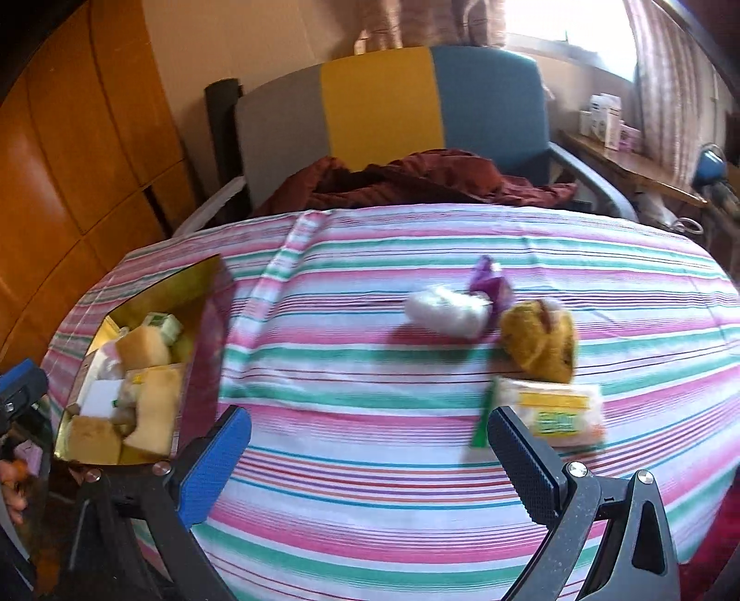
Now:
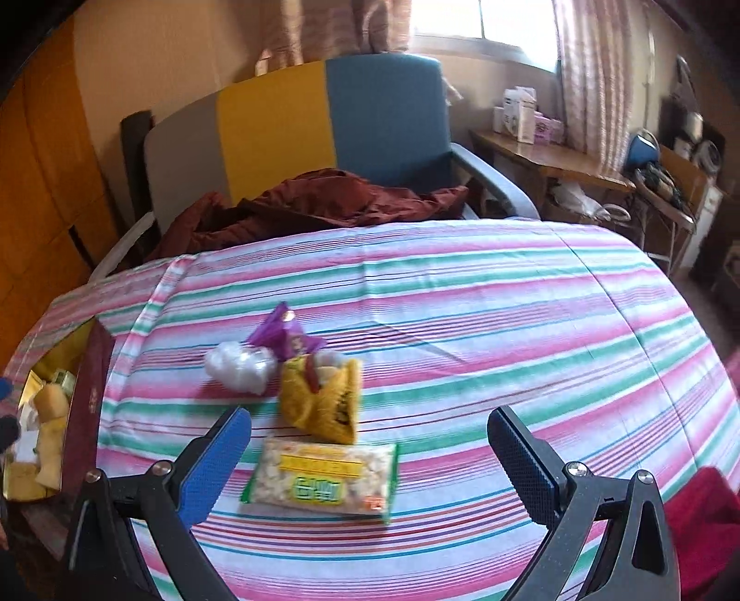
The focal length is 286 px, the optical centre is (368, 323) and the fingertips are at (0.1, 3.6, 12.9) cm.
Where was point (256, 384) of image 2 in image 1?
[472, 328]
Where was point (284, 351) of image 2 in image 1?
[498, 299]
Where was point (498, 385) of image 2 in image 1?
[647, 348]
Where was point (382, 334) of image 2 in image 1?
[559, 298]
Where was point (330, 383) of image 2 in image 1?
[559, 325]
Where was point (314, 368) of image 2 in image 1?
[546, 311]
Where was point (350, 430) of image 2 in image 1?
[571, 369]
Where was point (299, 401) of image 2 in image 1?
[533, 341]
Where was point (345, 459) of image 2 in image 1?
[574, 394]
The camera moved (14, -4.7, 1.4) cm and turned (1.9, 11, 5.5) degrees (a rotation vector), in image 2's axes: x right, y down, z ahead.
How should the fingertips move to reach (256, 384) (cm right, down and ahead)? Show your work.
In image 1: (472, 328)
Lens distortion: too large to triangulate
Estimated depth: about 22.6 cm
Right of the camera: about -9.5 cm
Down from the camera: about 5.1 cm
From the fingertips = (right, down, depth) - fingertips = (-9.5, 5.1, 22.6) - (0.1, 3.6, 12.9) = (-9.6, 1.5, 9.7) cm
Is that point where the fingertips would close? no
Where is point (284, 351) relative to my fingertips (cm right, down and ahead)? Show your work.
In image 1: (498, 299)
Lens distortion: too large to triangulate
Estimated depth: about 24.1 cm
Right of the camera: about -7.3 cm
Down from the camera: about 2.4 cm
From the fingertips = (right, down, depth) - fingertips = (-7.3, 2.4, 24.1) - (0.1, 3.6, 12.9) = (-7.4, -1.2, 11.2) cm
Is that point where the fingertips would close? no
